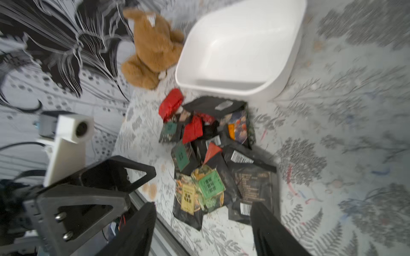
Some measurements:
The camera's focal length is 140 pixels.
Q: How far does the spot at <329, 233> lie from the point of view of this shot? A rough figure will do. Say it as you would aloud.
A: Seventeen centimetres.
Q: From where the camera stands, is the spot at <42, 217> or the spot at <94, 163> closer?
A: The spot at <42, 217>.
Q: When you look at this picture and think about how far things are from the camera, which would you say is nearer, the tea bags near <208, 183> or the spot at <346, 163>?
A: The spot at <346, 163>.
Q: The spot at <225, 217> to the tea bags near <208, 183>, how far? A rough figure will do. Say it as you would aloud.
A: Six centimetres.
Q: I need the actual distance from the spot at <346, 163> to the spot at <184, 147>, not the on-screen one. A rough figure will do. Say it as you would aloud.
A: Twenty-seven centimetres.
Q: does the camera sit more than 60 centimetres from the spot at <186, 234>
A: No.
